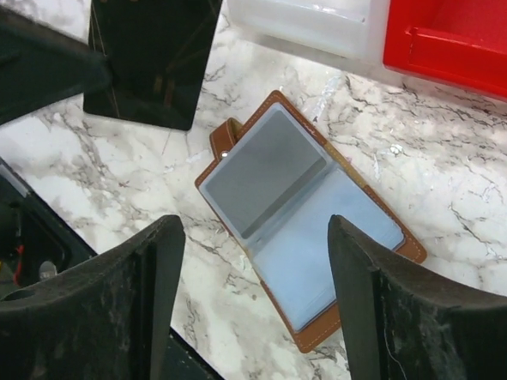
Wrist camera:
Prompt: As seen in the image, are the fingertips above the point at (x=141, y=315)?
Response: Yes

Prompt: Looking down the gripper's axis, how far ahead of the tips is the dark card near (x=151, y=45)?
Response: About 7.4 centimeters

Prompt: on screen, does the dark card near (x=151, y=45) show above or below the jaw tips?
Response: Above

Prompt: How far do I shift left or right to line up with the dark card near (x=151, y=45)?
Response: Left: 4.8 centimeters

